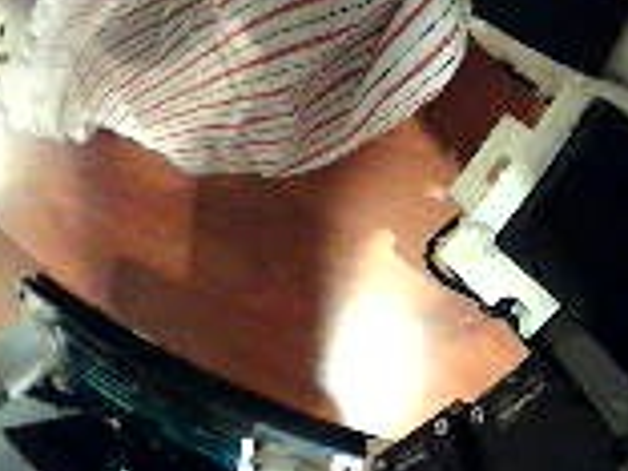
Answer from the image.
the wooden table near (279, 271) vs point (159, 416) nearer camera: wooden table near (279, 271)
estimated 3D distance, point (420, 388) to point (456, 146) (mm): 154
point (420, 388) vs point (456, 146) depth delta (mm): 43
spatial distance point (126, 388) to the wooden table near (279, 271) (mm): 369
depth separation point (456, 118) to point (126, 388) (mm): 239
